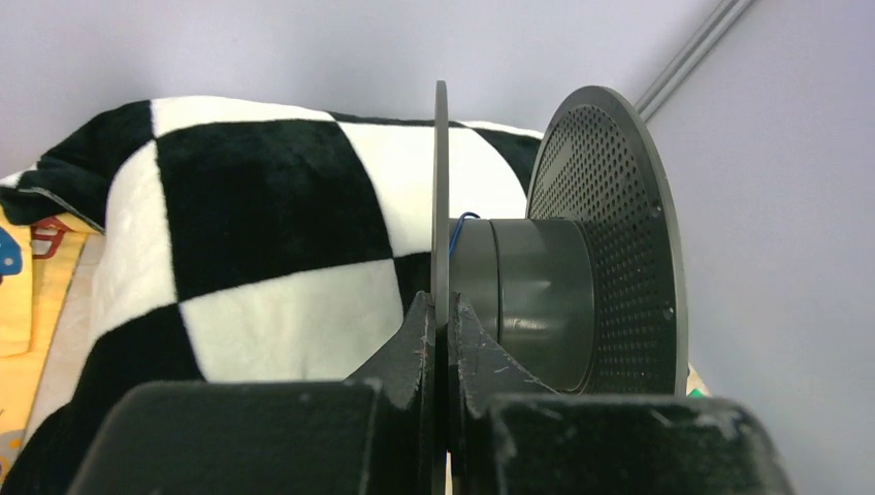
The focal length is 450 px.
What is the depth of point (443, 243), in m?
0.124
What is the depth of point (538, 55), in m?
0.607
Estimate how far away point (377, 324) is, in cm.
34.0
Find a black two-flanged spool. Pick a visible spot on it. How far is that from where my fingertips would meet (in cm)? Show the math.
Where the fingertips would meet: pixel (444, 305), depth ≈ 14.9 cm
Black two-flanged spool: pixel (566, 273), depth ≈ 17.4 cm
Forward = object depth - fingertip depth = 17.4 - 14.9 = 2.5 cm
Right of the fingertips ≈ 4.8 cm
Down from the fingertips ≈ -0.9 cm
Straight-line distance = √(forward² + right² + down²) = √(2.5² + 4.8² + (-0.9)²) = 5.5 cm
